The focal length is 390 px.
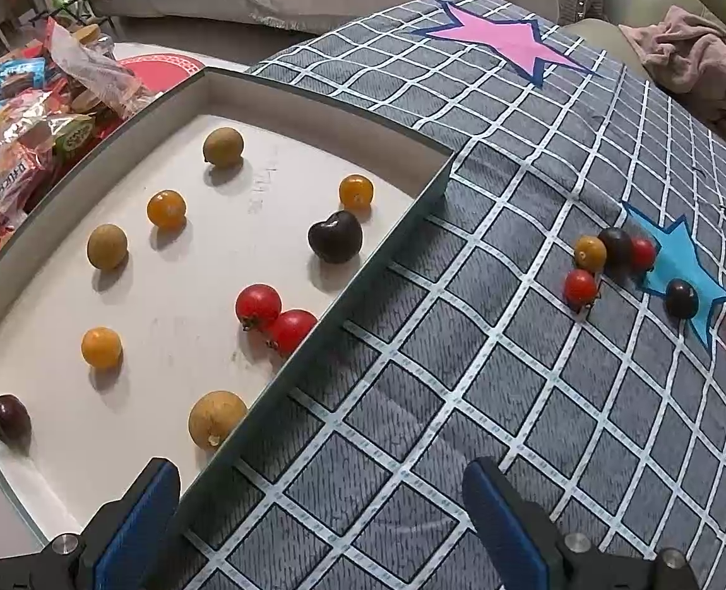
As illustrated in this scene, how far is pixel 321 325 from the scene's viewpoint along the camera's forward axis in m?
0.166

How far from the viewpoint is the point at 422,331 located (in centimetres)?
19.2

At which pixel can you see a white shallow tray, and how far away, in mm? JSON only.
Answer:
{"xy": [77, 496], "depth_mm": 139}

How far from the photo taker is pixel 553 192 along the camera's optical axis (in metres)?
0.245

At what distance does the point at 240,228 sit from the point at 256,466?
0.430ft

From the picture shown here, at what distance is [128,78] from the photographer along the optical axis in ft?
1.697

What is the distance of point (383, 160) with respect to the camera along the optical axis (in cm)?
23.7

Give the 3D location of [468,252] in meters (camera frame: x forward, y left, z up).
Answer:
(0.216, -0.060, 0.025)

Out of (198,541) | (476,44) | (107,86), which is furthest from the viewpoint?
(107,86)

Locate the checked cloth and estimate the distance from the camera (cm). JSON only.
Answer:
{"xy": [391, 432], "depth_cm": 16.9}

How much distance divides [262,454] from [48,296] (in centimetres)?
17.6

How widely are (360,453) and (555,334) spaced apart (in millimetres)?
124

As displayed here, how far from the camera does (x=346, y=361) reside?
18.4 centimetres

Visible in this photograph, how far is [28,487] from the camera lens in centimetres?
12.6

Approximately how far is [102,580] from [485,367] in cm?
18.0

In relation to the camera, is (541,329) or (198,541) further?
(541,329)

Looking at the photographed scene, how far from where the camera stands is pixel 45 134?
0.409 m

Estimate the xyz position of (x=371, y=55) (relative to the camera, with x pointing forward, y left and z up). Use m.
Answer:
(0.325, -0.015, 0.233)

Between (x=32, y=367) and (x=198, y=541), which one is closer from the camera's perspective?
(x=198, y=541)

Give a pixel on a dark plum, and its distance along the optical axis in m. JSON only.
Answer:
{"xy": [8, 420], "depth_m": 0.137}
